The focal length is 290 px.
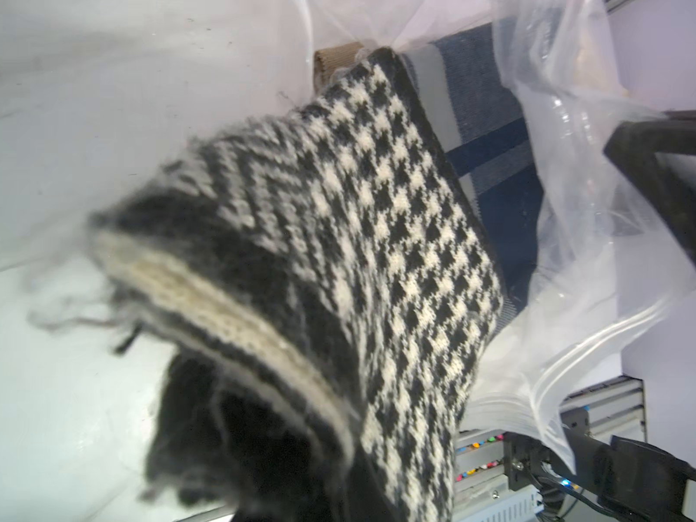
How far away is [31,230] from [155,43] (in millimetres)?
176

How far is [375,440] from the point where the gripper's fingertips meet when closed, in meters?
0.038

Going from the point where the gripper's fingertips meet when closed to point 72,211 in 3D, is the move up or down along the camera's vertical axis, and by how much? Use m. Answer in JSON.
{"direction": "up", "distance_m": 0.085}

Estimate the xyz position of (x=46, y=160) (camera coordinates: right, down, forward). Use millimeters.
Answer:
(-229, -72, 197)

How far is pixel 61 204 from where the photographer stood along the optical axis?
0.659ft

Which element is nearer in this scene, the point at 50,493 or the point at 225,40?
the point at 50,493

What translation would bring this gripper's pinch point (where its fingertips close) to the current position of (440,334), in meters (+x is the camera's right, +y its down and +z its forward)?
(0.069, -0.005, 0.101)

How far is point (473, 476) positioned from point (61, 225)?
51.8 cm

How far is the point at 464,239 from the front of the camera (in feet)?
0.709

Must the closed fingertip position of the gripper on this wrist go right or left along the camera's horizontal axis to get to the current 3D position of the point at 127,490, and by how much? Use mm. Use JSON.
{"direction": "left", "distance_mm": 163}

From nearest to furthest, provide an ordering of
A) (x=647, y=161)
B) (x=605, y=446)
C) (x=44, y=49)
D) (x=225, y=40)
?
(x=647, y=161), (x=44, y=49), (x=225, y=40), (x=605, y=446)

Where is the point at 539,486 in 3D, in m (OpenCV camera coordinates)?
(0.271, 0.302, 0.453)

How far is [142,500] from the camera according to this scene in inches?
8.61

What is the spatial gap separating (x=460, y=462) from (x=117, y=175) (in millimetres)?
483

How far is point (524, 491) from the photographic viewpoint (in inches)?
17.70

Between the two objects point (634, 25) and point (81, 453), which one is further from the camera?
point (634, 25)

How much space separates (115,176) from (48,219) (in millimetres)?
55

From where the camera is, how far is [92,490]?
203 mm

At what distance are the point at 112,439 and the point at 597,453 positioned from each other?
1.759 ft

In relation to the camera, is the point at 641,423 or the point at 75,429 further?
the point at 641,423

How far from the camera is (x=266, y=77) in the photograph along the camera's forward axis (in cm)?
28.7

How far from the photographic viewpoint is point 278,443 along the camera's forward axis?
0.075 metres

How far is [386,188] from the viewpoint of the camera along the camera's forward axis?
16.8 cm

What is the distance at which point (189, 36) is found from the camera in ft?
0.827

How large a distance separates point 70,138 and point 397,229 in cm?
25.7

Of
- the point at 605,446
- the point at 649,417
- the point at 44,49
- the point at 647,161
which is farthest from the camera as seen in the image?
the point at 649,417

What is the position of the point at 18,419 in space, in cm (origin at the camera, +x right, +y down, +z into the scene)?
(-23.3, 10.6, 18.4)
